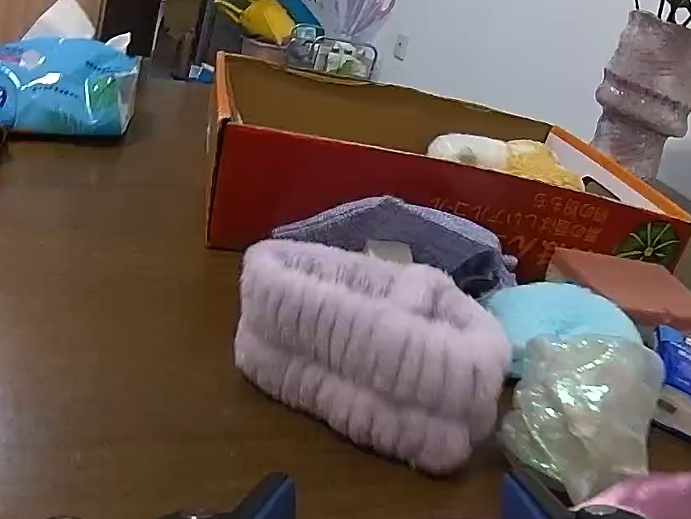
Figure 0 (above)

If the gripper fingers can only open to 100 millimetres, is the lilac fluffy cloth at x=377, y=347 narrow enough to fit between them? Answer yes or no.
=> Yes
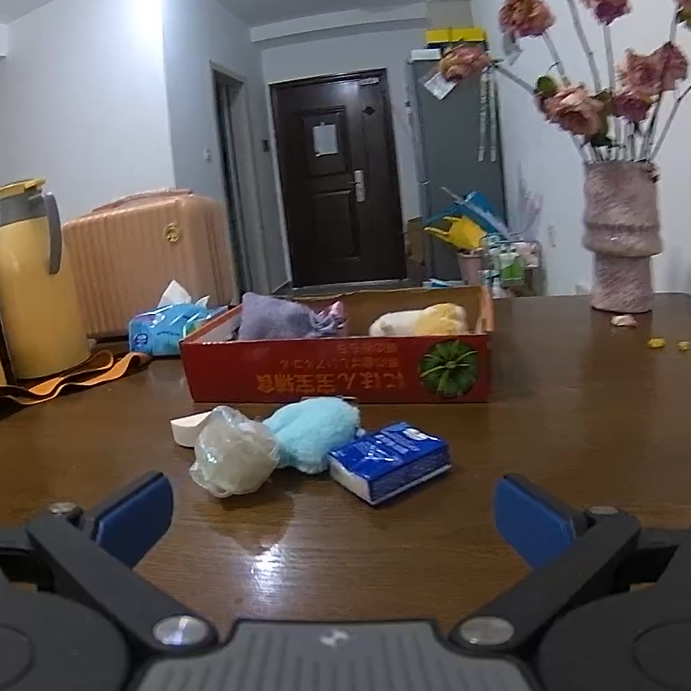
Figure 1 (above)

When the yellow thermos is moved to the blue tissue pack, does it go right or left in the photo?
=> Right
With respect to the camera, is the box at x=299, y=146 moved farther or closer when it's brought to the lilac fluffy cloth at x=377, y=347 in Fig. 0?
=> Closer
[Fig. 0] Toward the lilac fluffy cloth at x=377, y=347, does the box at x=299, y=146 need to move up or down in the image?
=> Down
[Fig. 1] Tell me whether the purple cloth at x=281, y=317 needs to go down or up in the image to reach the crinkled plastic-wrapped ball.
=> Down
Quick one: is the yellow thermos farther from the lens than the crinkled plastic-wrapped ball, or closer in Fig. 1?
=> Farther
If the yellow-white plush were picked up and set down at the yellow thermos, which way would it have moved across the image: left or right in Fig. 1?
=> Left
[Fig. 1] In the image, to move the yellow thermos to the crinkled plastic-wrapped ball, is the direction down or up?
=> Down
